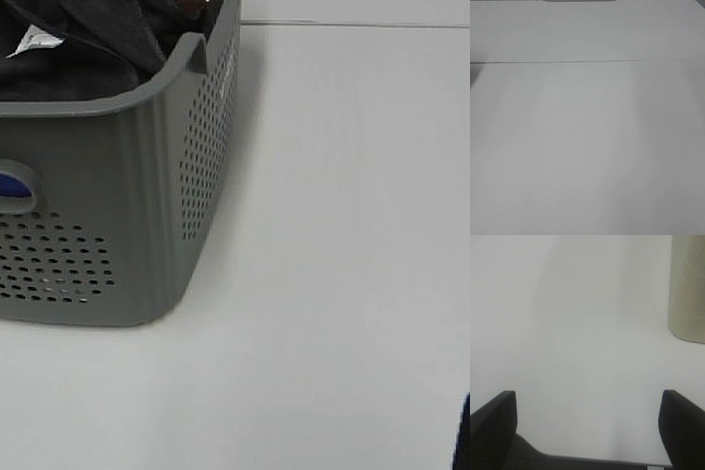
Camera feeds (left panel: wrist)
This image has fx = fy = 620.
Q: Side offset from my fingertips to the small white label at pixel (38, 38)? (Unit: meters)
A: left: 0.12
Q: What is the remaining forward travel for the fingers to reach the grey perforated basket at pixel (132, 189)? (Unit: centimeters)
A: 22
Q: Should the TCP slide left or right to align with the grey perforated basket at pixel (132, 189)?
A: left
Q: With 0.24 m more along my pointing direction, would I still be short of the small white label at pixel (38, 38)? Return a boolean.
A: true
